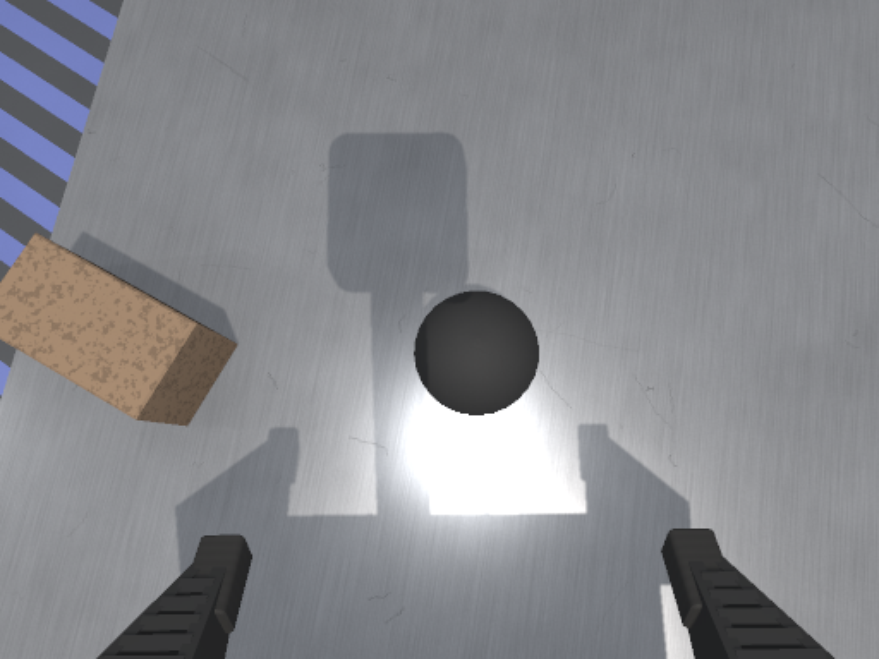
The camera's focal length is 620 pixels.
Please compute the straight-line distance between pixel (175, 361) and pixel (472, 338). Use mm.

about 90mm

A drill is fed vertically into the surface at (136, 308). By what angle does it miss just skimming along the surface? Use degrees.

about 90°

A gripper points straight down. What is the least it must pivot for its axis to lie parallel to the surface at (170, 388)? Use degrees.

about 0°

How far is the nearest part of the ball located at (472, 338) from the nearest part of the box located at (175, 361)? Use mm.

about 65mm

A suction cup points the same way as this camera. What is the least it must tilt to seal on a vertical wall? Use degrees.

about 78°

